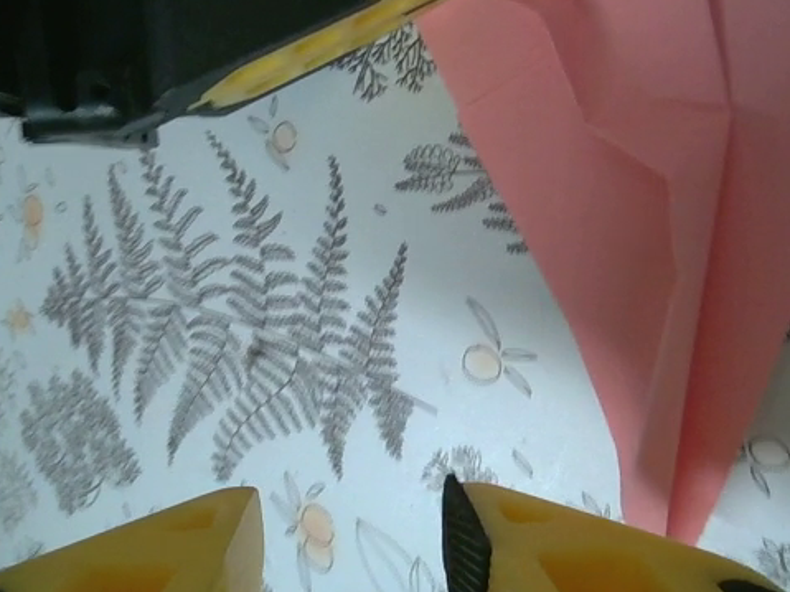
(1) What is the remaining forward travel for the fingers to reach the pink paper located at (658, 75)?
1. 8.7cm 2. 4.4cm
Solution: 2. 4.4cm
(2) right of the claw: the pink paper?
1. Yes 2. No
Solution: 1. Yes
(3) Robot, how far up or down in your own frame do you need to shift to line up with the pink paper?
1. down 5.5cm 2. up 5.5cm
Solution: 2. up 5.5cm
